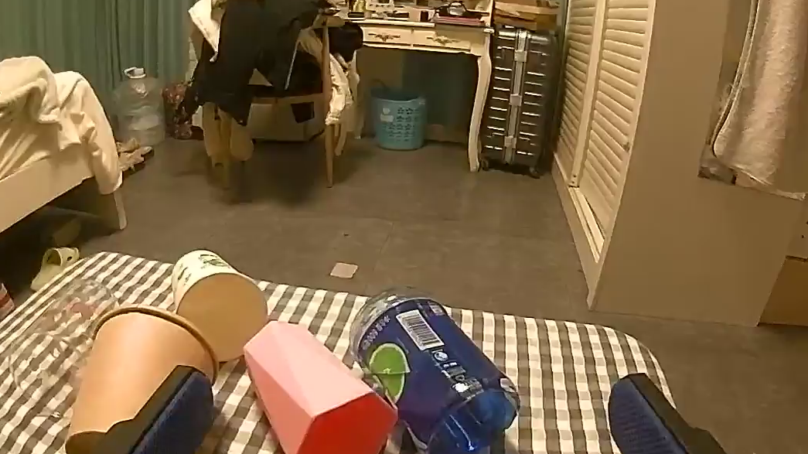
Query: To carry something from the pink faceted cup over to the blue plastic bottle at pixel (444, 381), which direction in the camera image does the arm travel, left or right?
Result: right
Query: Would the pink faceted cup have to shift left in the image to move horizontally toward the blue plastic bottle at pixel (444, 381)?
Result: no
